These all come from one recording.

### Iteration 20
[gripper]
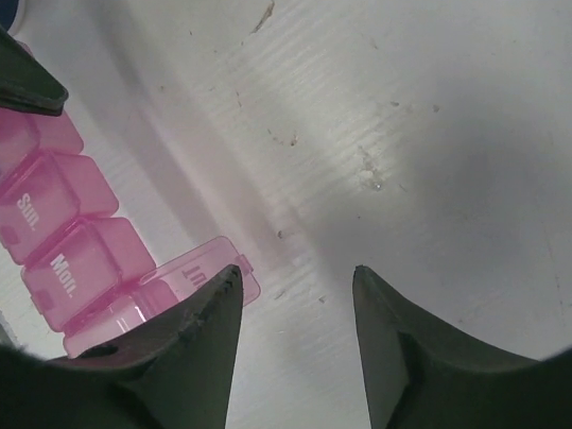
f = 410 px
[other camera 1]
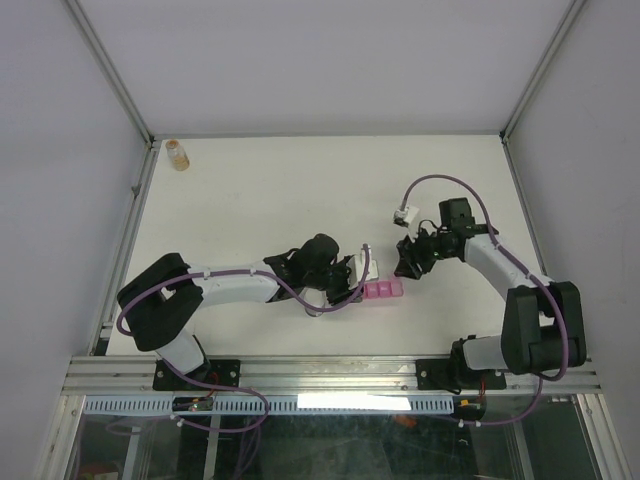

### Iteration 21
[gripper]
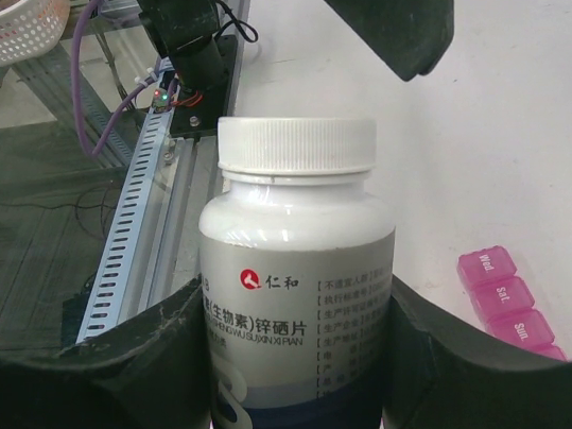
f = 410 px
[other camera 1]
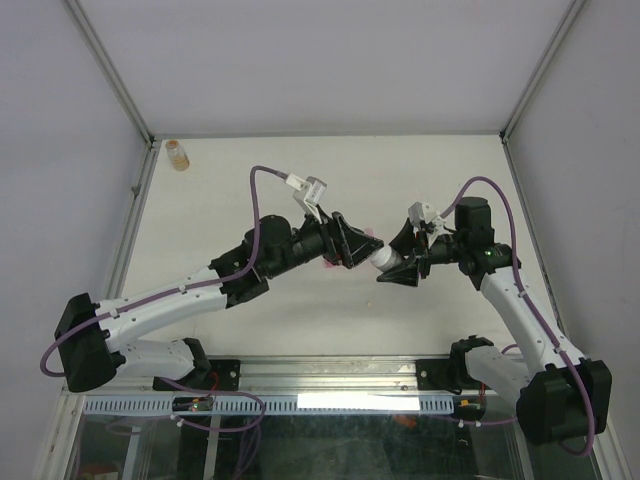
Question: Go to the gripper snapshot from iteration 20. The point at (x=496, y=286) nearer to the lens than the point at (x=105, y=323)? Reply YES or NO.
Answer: NO.

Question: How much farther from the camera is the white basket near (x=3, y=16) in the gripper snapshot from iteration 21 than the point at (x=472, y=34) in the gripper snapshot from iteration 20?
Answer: 48.5 centimeters.

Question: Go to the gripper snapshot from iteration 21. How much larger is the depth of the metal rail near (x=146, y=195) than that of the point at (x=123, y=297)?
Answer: 7.6 centimeters.

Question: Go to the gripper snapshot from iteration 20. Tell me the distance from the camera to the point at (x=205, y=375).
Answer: 9.5 centimeters.

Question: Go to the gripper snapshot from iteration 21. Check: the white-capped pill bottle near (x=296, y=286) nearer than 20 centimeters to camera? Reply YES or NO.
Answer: YES.

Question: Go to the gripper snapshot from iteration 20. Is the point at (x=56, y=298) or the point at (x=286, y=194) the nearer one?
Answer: The point at (x=56, y=298).

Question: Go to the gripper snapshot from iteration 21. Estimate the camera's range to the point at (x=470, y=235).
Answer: 36.8 centimeters.

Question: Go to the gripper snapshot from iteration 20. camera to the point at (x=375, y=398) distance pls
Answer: 10.7 centimeters.

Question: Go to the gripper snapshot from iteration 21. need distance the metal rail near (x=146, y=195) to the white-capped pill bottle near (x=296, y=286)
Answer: 43.2 centimeters.

